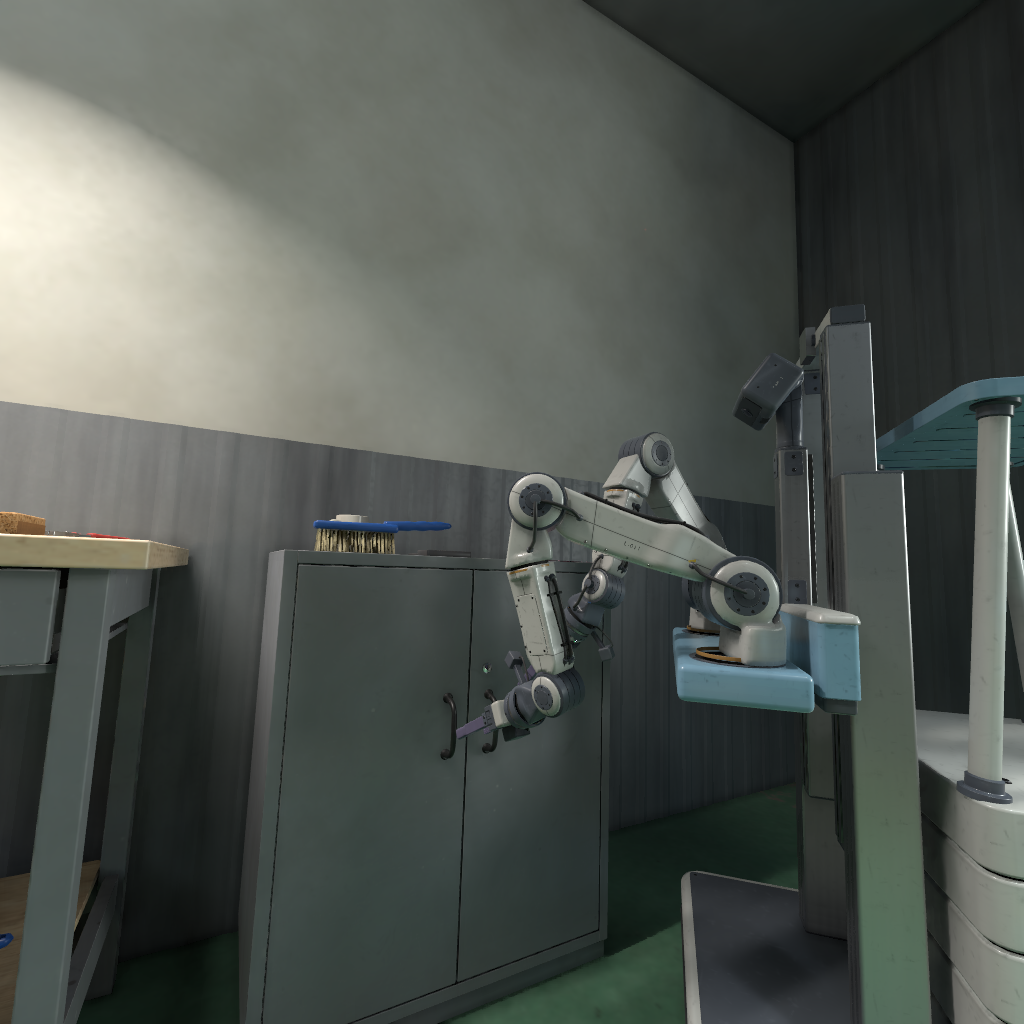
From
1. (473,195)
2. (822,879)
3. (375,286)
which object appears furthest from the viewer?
(473,195)

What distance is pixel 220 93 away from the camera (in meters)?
1.36

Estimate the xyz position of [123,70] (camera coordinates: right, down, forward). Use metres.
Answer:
(-0.952, -1.082, 1.257)

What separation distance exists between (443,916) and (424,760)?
0.30 metres

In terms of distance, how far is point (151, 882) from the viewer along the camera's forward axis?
3.785 feet

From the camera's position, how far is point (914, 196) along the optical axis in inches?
83.41

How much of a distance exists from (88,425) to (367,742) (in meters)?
0.96

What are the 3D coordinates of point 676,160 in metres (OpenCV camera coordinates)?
(0.704, -1.504, 2.194)

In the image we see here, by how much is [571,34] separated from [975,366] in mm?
1971

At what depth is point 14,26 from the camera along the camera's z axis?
116.3 centimetres

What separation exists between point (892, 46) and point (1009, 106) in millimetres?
584

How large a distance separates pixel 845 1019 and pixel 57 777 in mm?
1166

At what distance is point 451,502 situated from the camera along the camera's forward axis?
1573 mm

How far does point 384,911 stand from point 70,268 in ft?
5.03

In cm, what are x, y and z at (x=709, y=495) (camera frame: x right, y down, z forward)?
(81.7, -6.8, 212.2)

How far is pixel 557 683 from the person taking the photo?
2.492 ft

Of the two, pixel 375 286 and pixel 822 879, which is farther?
pixel 375 286

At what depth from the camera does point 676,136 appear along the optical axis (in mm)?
2207

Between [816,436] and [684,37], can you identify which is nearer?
[816,436]

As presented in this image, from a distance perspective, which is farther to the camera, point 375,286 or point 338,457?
point 375,286

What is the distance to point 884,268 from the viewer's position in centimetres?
219.8

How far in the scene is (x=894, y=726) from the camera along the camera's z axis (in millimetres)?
709

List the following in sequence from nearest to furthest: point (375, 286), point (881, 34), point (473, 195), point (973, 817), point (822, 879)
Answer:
point (973, 817) → point (822, 879) → point (375, 286) → point (473, 195) → point (881, 34)
